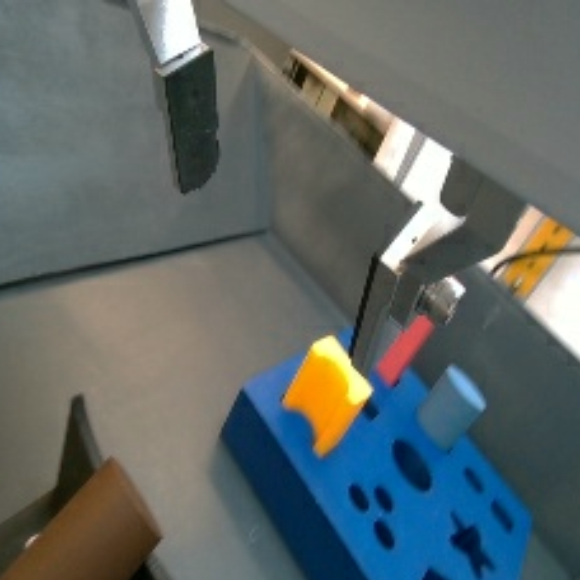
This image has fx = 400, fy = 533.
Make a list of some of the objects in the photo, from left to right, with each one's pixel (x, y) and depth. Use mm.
yellow block: [326, 387]; 317 mm
red block: [410, 342]; 400 mm
blue-gray cylinder: [454, 403]; 380 mm
yellow block: [522, 276]; 501 mm

